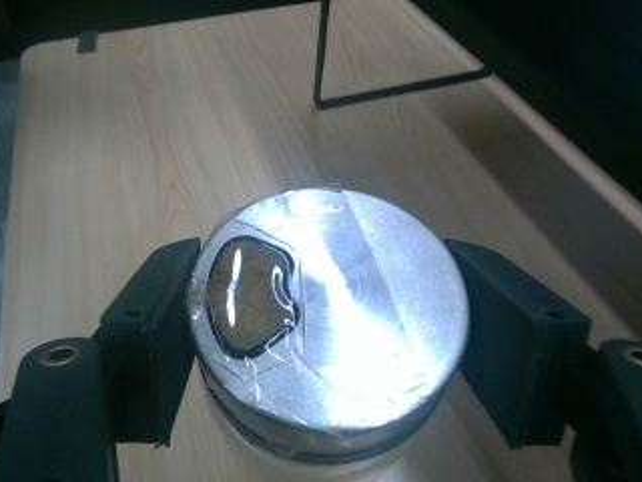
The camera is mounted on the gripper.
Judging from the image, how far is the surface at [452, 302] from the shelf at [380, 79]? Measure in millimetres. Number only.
601

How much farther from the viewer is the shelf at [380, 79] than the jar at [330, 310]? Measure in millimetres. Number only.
549

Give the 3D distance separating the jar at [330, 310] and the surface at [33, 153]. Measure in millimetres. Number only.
556

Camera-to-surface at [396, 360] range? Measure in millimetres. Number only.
81

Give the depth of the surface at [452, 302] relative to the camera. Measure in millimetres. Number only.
87

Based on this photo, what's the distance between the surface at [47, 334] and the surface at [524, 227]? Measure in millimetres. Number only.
465

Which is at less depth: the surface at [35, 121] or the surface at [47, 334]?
surface at [47, 334]

